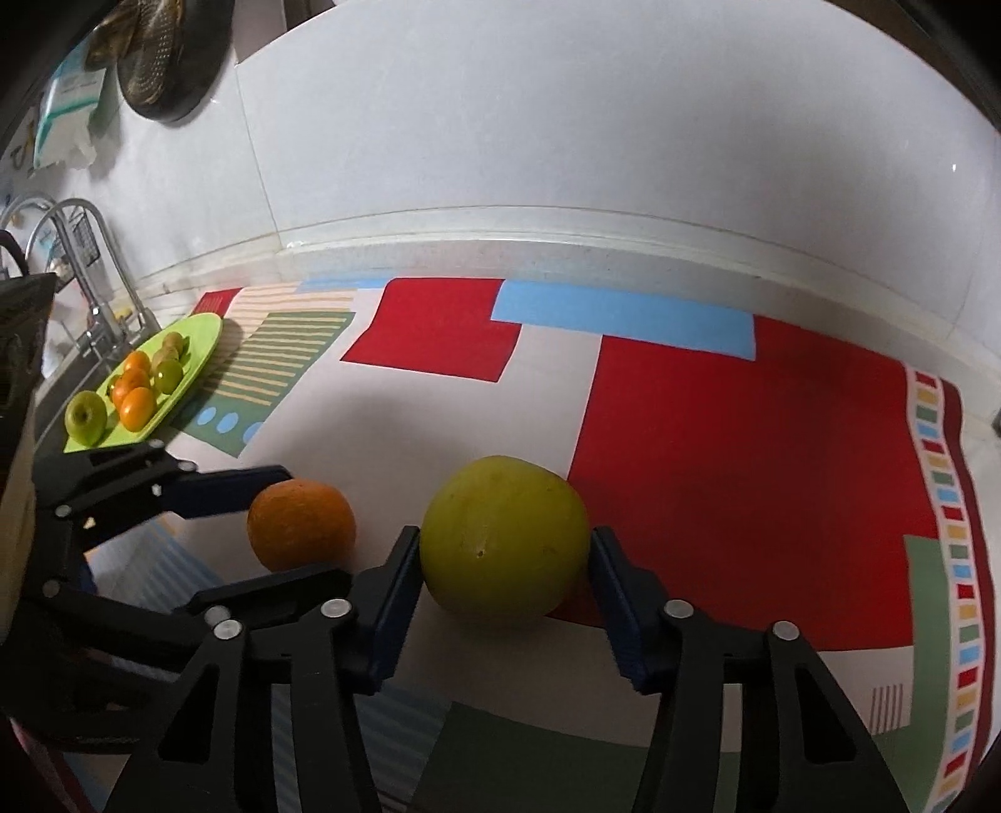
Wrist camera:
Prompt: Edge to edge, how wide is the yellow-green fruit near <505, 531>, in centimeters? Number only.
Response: 4.5

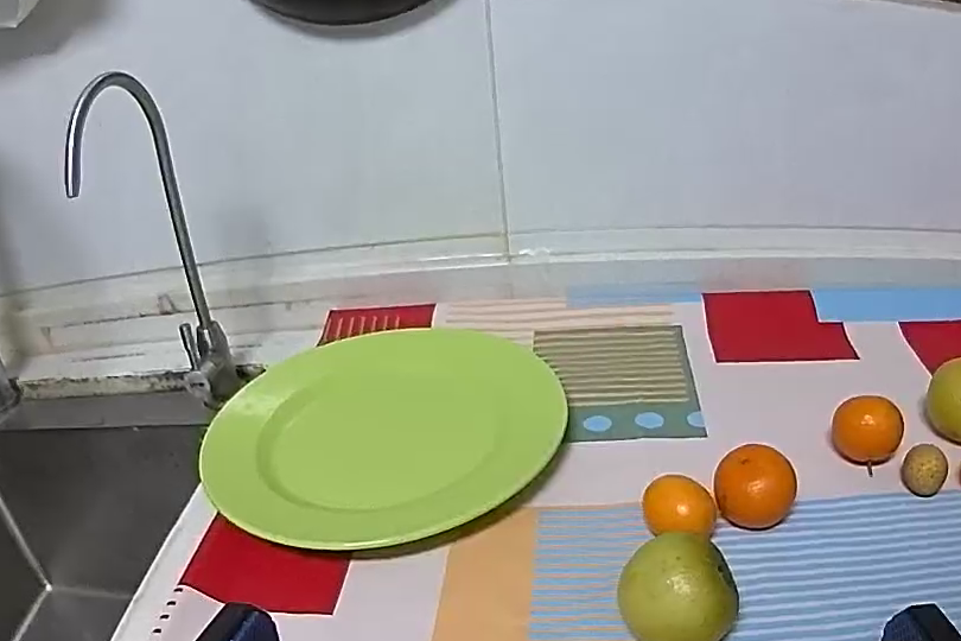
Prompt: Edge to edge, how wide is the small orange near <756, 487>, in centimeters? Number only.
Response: 4.0

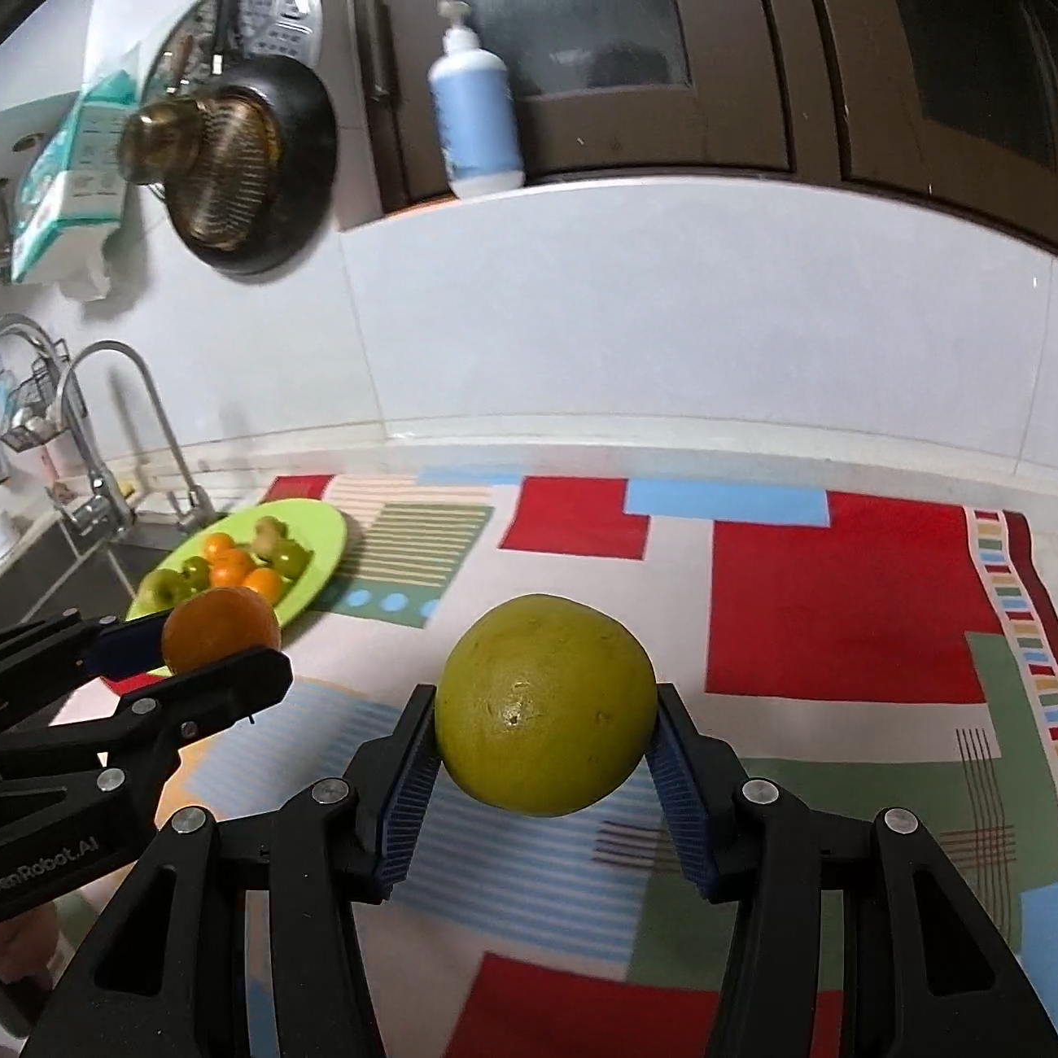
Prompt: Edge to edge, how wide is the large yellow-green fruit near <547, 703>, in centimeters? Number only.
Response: 4.5

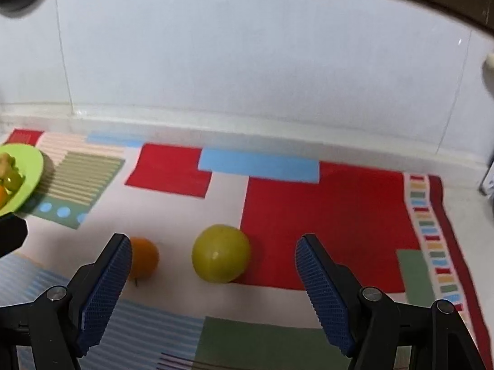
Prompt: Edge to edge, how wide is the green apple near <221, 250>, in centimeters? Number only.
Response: 4.8

